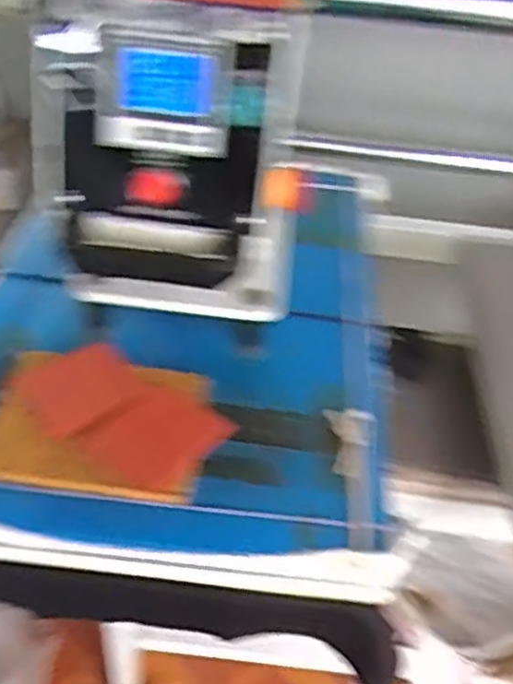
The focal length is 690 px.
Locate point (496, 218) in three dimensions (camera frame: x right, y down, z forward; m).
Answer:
(0.446, -0.230, 1.288)

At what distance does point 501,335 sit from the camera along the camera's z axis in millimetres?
1121

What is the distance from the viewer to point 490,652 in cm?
109.5

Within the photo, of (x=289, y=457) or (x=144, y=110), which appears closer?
(x=144, y=110)

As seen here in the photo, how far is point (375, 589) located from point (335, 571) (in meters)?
0.039

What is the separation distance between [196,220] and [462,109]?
0.959 metres

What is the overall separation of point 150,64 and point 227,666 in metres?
1.267

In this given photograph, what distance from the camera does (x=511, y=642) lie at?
1.086 m

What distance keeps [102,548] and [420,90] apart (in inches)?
40.23

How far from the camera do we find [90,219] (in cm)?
49.0

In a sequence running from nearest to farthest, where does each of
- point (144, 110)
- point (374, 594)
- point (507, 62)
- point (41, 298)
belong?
point (144, 110), point (374, 594), point (41, 298), point (507, 62)

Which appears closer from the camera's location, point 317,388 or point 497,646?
point 317,388

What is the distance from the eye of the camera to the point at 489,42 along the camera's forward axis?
119.9 centimetres

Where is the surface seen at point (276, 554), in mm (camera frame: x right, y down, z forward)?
(15, 166, 529)

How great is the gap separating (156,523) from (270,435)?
13.2 centimetres

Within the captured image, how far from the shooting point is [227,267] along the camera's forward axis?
19.52 inches

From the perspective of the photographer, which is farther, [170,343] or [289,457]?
[170,343]

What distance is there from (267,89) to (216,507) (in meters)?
0.320

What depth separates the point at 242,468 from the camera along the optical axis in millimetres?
585

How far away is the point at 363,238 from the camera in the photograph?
100.3 cm

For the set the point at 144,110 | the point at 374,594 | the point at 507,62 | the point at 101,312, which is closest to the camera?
the point at 144,110

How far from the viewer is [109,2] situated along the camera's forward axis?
437mm

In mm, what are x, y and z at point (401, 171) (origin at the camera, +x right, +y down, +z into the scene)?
(246, -288, 1176)
